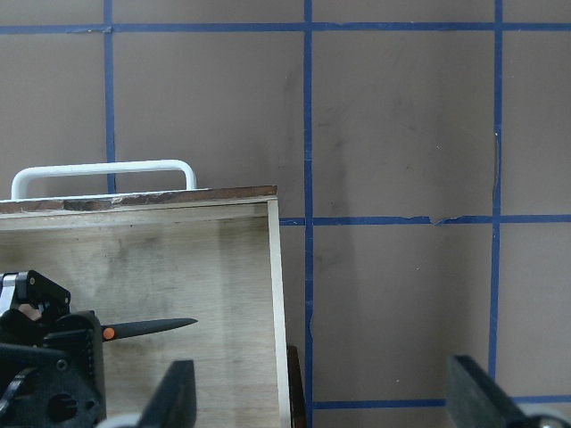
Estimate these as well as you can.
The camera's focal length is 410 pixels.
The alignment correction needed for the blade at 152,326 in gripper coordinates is 140 mm to the left and 69 mm down.
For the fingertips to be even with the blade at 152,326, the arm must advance 217 mm.
